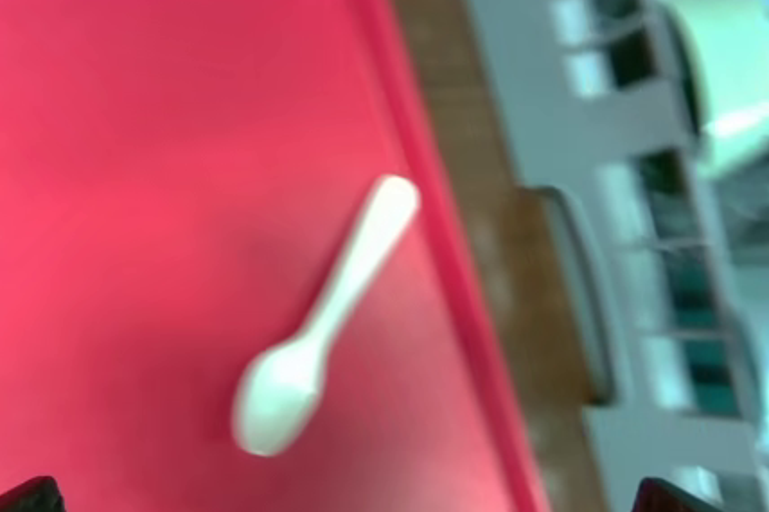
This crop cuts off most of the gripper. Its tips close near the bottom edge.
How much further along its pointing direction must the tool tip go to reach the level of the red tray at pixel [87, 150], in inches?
6.5
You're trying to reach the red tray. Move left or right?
left
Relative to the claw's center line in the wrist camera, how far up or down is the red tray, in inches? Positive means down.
-1.0
